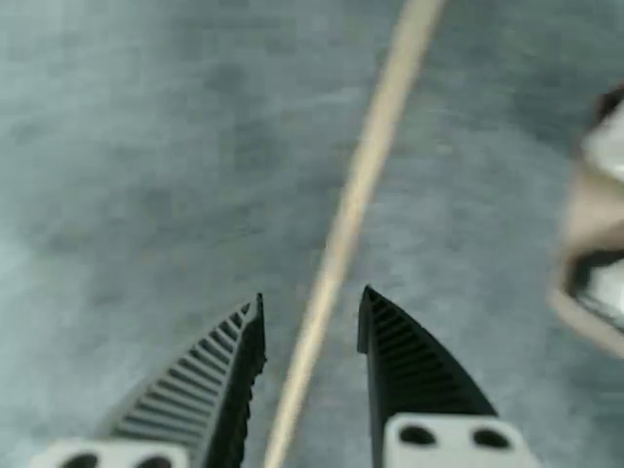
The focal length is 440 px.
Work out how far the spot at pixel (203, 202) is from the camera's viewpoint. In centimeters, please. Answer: 15.7
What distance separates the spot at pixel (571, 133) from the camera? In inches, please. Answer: 5.3
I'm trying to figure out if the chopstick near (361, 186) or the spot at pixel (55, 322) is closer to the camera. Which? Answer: chopstick near (361, 186)
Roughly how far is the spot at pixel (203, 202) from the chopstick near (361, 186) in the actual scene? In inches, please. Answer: 2.2
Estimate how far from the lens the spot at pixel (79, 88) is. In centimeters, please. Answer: 16.0
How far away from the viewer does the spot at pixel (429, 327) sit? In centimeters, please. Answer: 15.1
